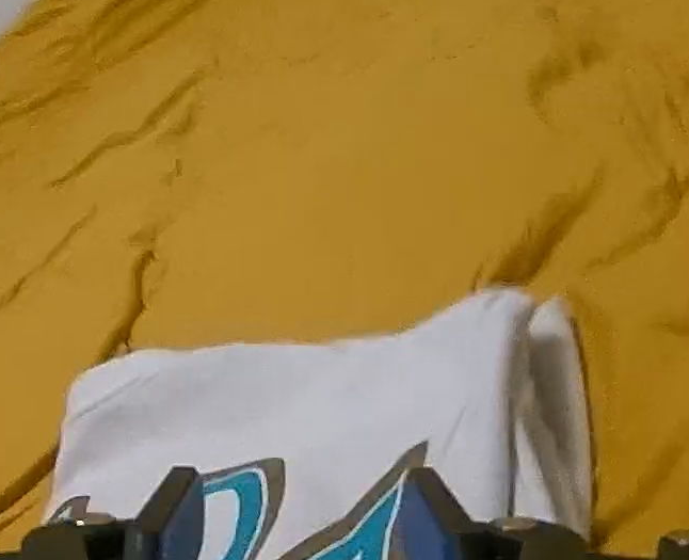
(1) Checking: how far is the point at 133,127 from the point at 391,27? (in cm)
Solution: It comes to 41.4 cm.
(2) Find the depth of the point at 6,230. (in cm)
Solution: The depth is 98.5 cm.
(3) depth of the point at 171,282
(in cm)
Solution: About 55.1 cm.
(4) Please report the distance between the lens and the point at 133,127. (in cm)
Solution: Around 100.1 cm.
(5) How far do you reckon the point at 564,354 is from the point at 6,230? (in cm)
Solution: roughly 88.2 cm
